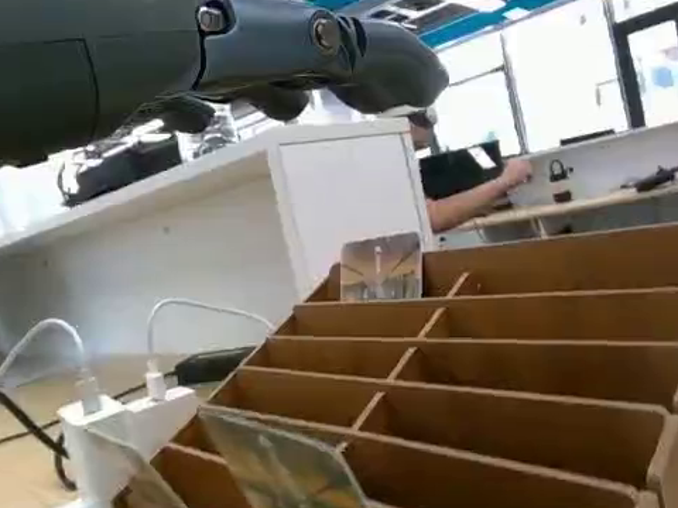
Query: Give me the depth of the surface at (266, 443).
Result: I'd say 140 mm.
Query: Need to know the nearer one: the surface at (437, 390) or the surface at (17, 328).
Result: Going with the surface at (437, 390).
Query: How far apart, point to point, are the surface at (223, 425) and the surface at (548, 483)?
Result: Just about 83 mm.
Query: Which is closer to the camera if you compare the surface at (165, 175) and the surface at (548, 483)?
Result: That would be the surface at (548, 483).
